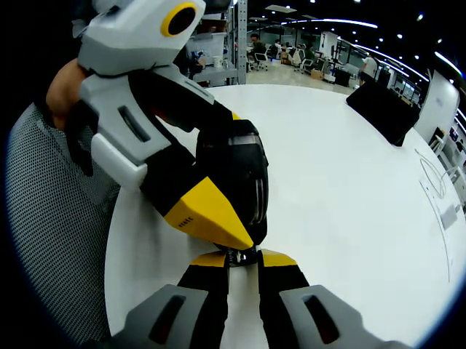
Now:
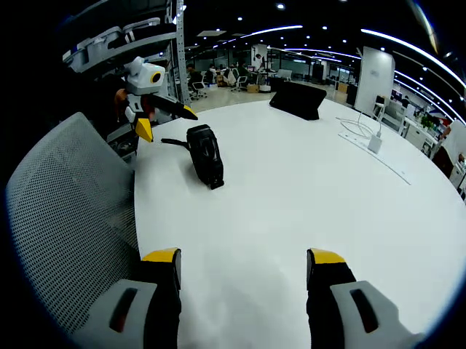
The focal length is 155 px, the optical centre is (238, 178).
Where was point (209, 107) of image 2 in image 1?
[268, 81]
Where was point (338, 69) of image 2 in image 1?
[404, 83]
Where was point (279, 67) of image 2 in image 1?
[346, 61]
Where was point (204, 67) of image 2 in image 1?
[270, 41]
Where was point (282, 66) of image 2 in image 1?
[349, 61]
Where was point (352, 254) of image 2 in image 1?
out of view
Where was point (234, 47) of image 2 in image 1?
[303, 29]
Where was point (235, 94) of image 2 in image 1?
[297, 75]
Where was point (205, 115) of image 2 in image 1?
[263, 90]
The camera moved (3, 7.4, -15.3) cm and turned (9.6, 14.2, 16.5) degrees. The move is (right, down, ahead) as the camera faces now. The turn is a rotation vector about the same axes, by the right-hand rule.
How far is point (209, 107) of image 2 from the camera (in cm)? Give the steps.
Match in image 1: (268, 81)
Lens distortion: too large to triangulate
Depth: about 320.4 cm
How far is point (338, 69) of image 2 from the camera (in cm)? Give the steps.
Match in image 1: (404, 83)
Lens distortion: too large to triangulate
Depth: about 404.1 cm
